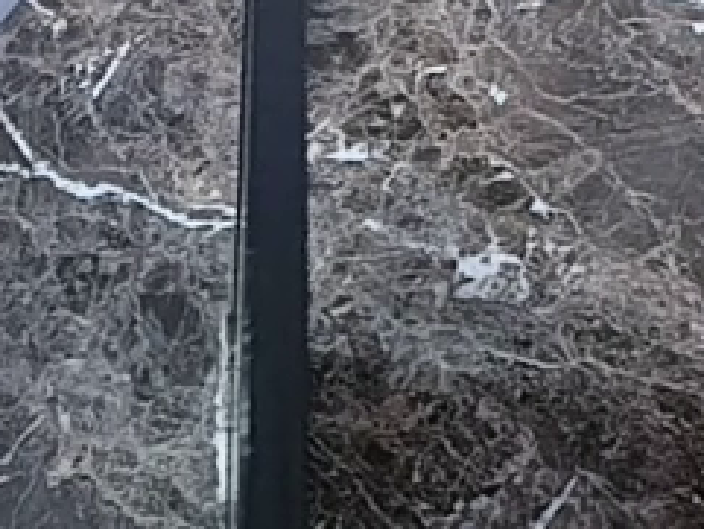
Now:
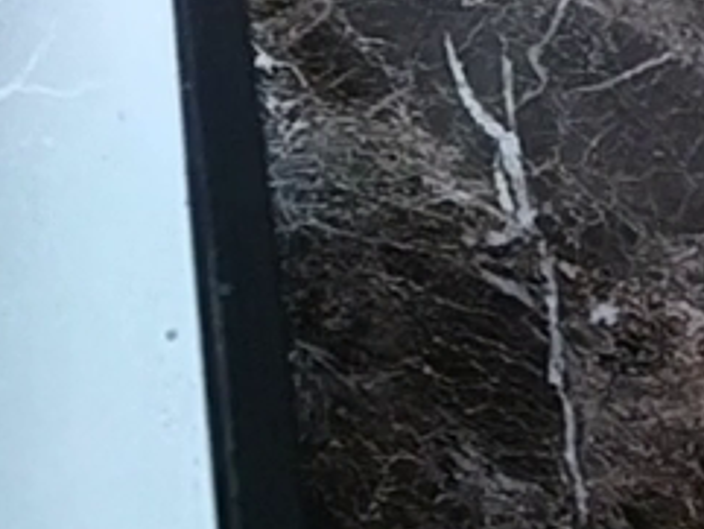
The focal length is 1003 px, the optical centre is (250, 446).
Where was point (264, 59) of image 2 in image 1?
[540, 205]
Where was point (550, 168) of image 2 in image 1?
out of view
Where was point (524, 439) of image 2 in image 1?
out of view
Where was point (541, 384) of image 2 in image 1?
out of view
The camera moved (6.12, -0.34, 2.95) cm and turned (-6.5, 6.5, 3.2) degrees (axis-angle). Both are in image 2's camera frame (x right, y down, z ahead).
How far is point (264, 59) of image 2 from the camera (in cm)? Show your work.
In image 1: (540, 205)
Lens distortion: too large to triangulate
Depth by eye: about 35.1 cm
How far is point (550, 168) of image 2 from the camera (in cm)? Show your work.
In image 1: out of view, so can't triangulate
Depth by eye: about 30.3 cm
